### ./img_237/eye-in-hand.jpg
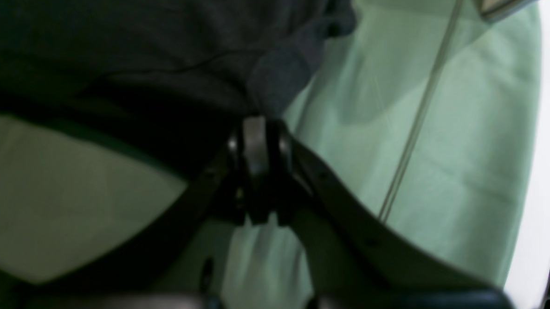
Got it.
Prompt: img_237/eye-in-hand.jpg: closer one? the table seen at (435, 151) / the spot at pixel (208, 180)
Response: It looks like the spot at pixel (208, 180) is nearer.

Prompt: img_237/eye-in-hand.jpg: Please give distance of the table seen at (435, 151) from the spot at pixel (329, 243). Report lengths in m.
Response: Roughly 0.299 m in a straight line.

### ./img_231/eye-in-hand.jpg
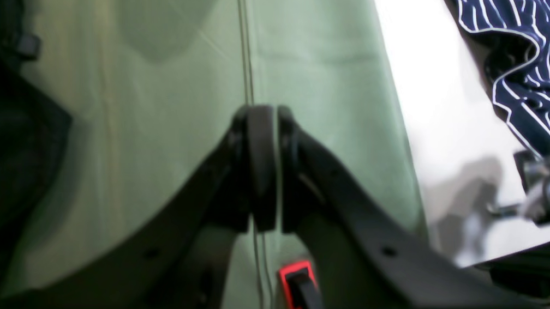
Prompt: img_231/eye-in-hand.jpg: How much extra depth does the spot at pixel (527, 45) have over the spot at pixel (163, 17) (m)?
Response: Depth difference is 0.118 m.

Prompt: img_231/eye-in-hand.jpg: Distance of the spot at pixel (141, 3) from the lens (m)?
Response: The camera is 0.282 m from the spot at pixel (141, 3).

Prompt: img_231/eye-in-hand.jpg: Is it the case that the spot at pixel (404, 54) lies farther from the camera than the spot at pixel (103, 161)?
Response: yes

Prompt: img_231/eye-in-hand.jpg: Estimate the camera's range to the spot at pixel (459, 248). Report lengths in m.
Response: I'd say 0.317 m.

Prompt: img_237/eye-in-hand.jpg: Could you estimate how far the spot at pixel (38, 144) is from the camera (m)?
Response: Maybe 0.211 m.

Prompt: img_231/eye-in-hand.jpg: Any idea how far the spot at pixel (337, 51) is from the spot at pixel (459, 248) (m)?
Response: They're about 0.247 m apart.

